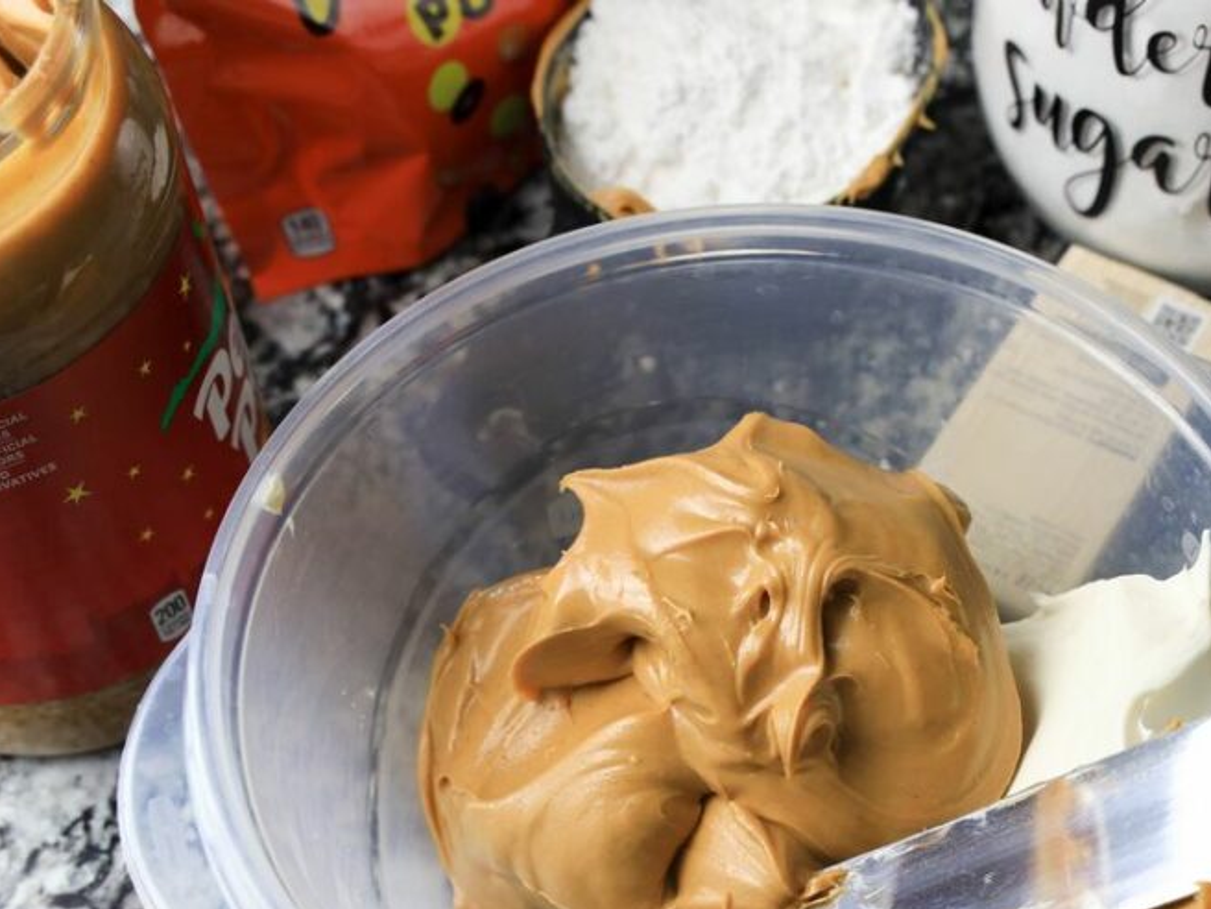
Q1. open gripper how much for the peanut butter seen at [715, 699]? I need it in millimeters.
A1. 103 mm

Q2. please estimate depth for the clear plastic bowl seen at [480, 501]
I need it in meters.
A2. 0.524 m

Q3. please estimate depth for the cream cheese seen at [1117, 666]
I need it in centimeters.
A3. 48.7 cm

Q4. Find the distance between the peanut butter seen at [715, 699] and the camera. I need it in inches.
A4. 18.2 in

